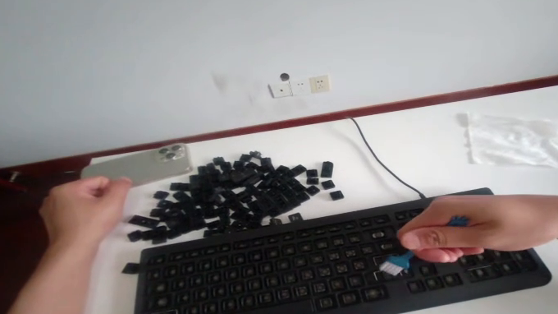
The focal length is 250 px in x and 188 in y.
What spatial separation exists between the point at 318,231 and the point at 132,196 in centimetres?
27.9

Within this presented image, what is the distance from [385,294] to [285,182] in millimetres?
222

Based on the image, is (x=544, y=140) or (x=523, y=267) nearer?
(x=523, y=267)

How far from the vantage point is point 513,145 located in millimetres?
315

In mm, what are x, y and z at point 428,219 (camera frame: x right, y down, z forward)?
(123, 65, 183)

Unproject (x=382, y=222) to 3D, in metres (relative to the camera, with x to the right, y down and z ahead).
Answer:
(0.118, 0.097, 0.265)

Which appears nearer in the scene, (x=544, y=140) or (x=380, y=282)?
(x=380, y=282)

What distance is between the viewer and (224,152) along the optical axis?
43.8 centimetres

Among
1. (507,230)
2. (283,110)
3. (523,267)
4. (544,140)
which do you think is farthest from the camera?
(283,110)

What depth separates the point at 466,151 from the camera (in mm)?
329

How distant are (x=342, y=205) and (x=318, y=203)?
32 millimetres

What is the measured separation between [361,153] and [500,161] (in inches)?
7.53

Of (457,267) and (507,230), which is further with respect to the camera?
(457,267)

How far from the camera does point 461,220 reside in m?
0.167

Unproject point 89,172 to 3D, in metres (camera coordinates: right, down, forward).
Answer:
(-0.280, 0.039, 0.456)

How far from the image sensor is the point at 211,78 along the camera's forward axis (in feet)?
4.008

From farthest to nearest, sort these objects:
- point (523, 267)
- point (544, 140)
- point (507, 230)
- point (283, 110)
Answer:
1. point (283, 110)
2. point (544, 140)
3. point (523, 267)
4. point (507, 230)

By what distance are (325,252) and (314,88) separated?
110.7cm

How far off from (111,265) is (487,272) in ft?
1.429

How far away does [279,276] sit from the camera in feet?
0.821

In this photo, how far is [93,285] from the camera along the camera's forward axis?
0.315m

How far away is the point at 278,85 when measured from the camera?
1232 mm

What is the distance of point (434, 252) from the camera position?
17.5cm
